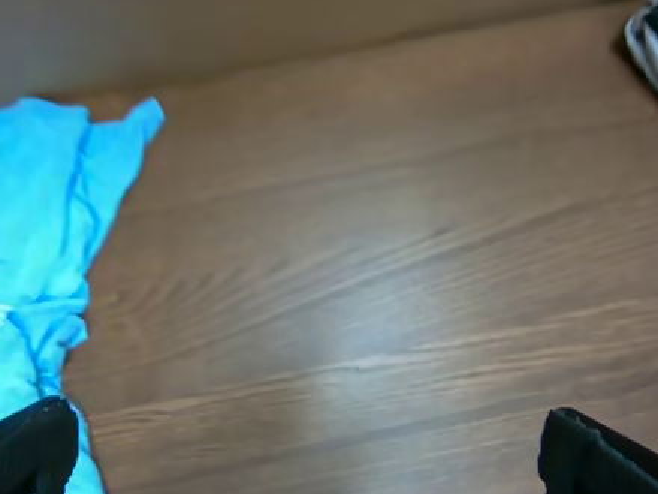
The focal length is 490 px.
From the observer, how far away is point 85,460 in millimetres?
456

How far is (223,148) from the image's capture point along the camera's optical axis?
1.874 feet

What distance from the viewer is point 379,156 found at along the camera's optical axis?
22.59 inches

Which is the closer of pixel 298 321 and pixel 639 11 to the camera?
pixel 298 321

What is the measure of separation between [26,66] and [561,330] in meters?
0.640

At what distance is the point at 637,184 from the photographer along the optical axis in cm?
57.2

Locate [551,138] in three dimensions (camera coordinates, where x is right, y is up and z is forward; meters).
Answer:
(0.264, 0.129, 0.587)

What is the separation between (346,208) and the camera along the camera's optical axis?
0.553 meters

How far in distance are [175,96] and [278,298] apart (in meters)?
0.284

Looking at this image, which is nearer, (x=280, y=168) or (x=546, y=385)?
(x=546, y=385)

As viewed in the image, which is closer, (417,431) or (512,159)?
(417,431)

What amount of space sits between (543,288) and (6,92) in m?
0.645

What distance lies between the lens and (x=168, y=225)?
21.32 inches

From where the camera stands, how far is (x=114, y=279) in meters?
0.522

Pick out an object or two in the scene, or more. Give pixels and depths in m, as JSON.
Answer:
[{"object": "light-blue tee", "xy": [3, 267], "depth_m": 0.508}]

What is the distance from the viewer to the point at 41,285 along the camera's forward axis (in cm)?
50.5

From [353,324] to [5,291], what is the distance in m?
0.369

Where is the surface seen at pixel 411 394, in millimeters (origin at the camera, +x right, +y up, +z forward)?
(84, -150, 496)
